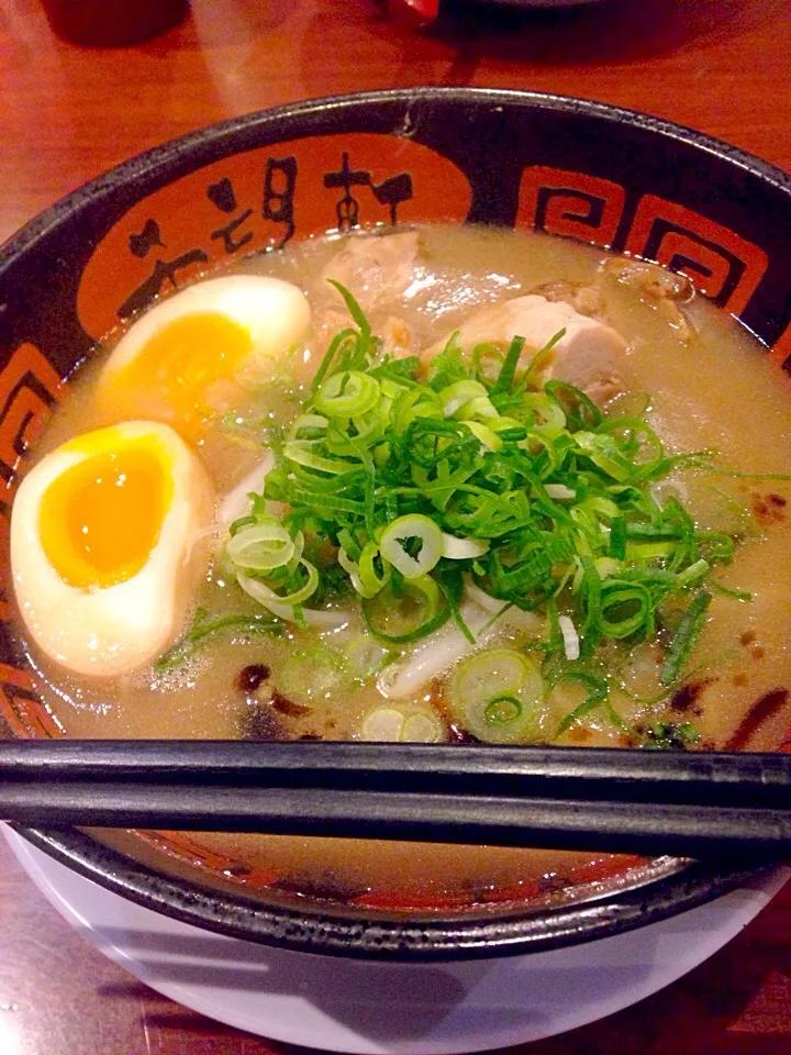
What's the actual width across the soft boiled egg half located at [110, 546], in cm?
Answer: approximately 4.3 centimeters
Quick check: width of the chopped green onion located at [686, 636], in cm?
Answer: approximately 0.5 centimeters
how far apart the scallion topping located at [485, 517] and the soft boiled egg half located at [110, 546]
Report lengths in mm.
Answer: approximately 83 millimeters
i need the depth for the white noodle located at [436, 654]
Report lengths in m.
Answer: approximately 0.228 meters
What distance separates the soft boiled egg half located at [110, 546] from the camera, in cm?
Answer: approximately 24.0 centimeters
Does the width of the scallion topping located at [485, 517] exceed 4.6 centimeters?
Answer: yes
